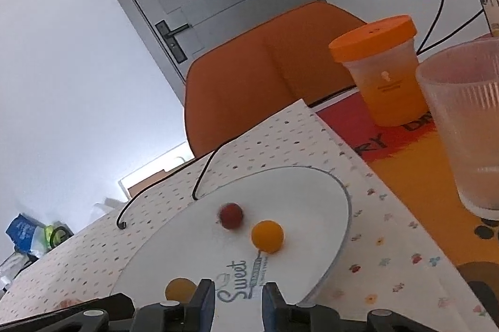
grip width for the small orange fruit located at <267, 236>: 26 mm.
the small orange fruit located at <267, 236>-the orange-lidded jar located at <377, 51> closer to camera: The small orange fruit.
